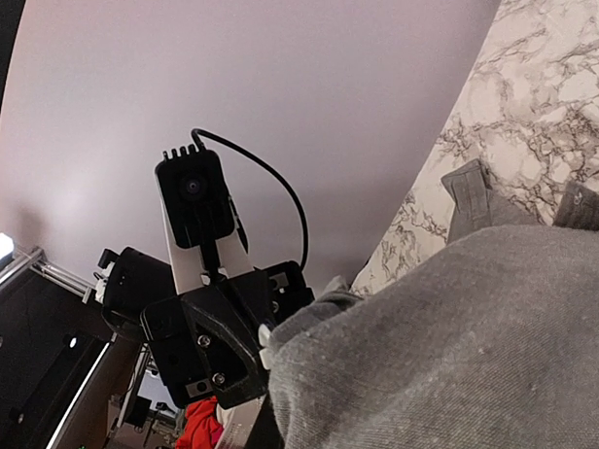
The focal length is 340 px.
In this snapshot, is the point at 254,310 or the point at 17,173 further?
the point at 17,173

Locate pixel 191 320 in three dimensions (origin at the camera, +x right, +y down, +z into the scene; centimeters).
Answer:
(-5.5, 4.9, 16.0)

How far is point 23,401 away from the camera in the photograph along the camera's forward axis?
2.492 meters

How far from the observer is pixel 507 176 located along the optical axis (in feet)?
1.059

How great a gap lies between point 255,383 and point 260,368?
0.045 feet

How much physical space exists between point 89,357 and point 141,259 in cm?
453.1

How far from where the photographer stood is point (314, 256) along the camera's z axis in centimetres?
69.0

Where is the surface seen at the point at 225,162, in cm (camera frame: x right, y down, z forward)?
(-14.0, -11.6, 61.5)

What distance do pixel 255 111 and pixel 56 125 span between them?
449 mm

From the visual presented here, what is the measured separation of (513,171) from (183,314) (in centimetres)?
34.9

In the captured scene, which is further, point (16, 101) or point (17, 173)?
point (17, 173)

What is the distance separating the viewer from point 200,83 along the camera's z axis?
56.1cm

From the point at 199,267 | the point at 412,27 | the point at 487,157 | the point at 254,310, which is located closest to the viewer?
the point at 254,310

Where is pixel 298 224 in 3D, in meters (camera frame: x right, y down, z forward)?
(-0.003, -0.001, 0.660)

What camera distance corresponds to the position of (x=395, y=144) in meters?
0.602

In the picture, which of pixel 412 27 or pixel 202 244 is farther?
pixel 412 27

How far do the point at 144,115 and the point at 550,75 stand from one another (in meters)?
0.661

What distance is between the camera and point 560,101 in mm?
262

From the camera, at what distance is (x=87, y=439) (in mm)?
2596

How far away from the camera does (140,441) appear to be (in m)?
2.666

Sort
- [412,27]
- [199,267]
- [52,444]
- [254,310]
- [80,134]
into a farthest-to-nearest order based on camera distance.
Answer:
[52,444] → [80,134] → [412,27] → [199,267] → [254,310]

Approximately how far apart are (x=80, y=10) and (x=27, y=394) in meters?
4.121

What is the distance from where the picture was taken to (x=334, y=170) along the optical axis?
2.042 feet
